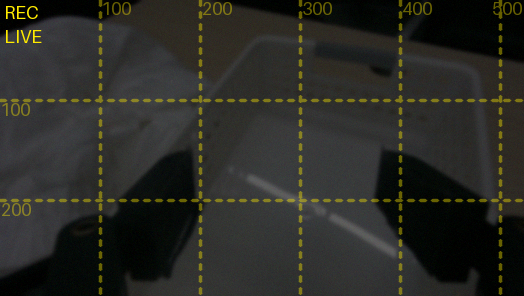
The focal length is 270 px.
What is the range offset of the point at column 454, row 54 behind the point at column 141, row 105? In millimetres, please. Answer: 118
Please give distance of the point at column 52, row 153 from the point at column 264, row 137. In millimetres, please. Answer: 191
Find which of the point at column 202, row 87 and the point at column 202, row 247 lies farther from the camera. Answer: point at column 202, row 87
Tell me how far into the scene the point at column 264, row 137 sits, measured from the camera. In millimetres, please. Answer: 303
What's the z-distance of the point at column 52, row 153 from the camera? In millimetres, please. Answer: 187
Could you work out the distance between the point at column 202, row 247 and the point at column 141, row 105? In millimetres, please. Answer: 148
